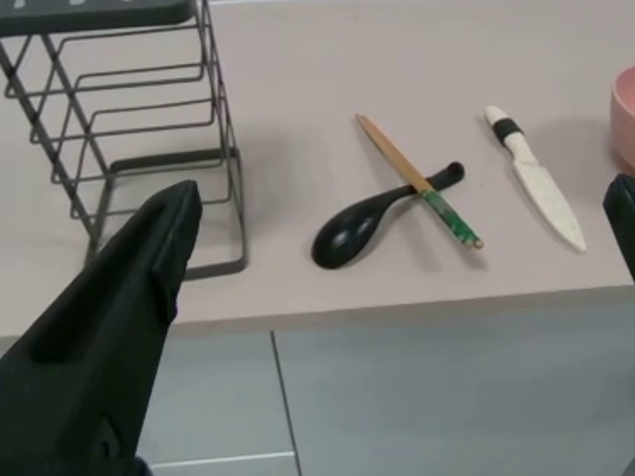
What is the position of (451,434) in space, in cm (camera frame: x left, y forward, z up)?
(-13.4, 54.2, -19.7)

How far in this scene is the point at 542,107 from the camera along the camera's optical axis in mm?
561

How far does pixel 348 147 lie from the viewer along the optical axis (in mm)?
523

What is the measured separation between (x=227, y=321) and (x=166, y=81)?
0.346 m

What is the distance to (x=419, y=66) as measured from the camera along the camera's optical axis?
640 mm

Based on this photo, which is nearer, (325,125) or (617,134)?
(617,134)

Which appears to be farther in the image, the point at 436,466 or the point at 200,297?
the point at 436,466

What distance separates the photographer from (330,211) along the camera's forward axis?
0.457 meters

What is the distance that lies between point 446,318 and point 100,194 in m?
0.310

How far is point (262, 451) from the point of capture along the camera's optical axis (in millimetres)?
543

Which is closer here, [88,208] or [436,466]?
[88,208]

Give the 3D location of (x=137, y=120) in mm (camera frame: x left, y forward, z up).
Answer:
(184, 580, 120)

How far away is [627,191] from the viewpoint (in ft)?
0.381

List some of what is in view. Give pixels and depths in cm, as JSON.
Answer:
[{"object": "rack", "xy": [100, 71], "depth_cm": 67.4}]

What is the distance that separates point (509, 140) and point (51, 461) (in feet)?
1.622

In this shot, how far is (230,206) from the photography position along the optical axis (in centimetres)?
46.6

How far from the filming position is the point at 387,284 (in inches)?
15.55

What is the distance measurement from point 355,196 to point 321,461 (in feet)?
0.929
